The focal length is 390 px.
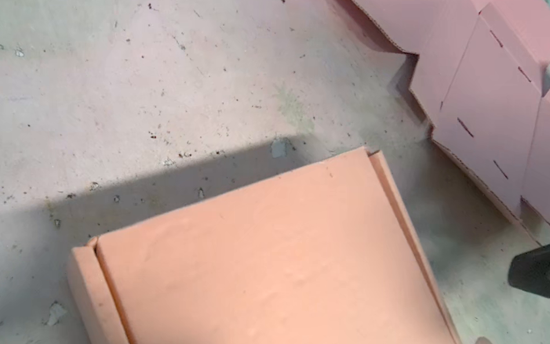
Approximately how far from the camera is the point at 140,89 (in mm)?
194

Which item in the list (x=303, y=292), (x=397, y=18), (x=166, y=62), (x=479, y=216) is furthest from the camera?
(x=397, y=18)

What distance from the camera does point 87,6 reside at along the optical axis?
0.193 meters

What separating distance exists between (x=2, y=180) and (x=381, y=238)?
0.168 meters

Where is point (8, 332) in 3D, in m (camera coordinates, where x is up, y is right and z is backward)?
(-0.054, -0.096, -0.119)

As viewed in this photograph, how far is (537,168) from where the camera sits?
0.421m

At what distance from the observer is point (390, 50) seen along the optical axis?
0.346 meters

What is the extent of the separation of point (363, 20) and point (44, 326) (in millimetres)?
301

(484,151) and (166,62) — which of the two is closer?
(166,62)

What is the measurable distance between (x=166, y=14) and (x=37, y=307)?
16.2 cm

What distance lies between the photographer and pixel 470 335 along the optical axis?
0.926 ft

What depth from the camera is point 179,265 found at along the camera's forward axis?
12.7cm

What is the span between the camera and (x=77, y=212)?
0.151 m

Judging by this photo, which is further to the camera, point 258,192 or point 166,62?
point 166,62

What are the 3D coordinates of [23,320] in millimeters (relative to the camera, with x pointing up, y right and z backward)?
(-51, -93, -124)

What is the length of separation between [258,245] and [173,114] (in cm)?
8.7

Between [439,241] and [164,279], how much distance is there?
0.227 metres

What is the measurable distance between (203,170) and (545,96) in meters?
0.418

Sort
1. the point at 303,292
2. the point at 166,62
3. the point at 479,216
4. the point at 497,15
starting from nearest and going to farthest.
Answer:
the point at 303,292, the point at 166,62, the point at 479,216, the point at 497,15

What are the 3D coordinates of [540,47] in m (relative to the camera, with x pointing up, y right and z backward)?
(0.115, 0.266, -0.512)

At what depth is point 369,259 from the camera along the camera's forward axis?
18.5 centimetres

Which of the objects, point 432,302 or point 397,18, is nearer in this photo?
point 432,302

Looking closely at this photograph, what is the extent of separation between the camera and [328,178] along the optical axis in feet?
0.618
